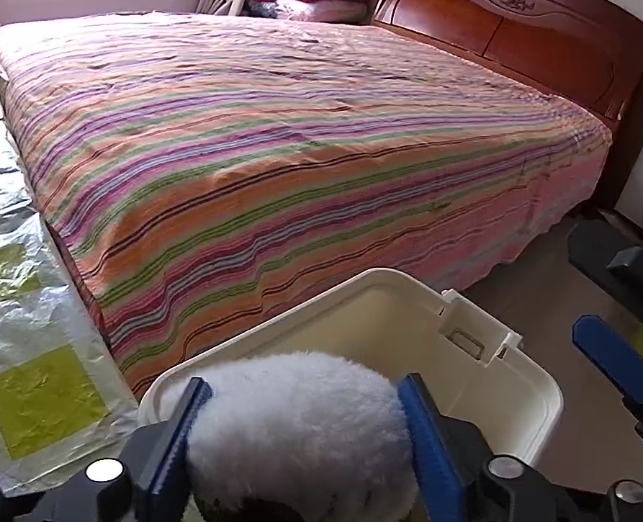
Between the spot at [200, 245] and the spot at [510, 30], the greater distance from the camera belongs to the spot at [510, 30].
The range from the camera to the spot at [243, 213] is 39.8cm.
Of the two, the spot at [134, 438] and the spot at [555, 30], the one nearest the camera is the spot at [134, 438].
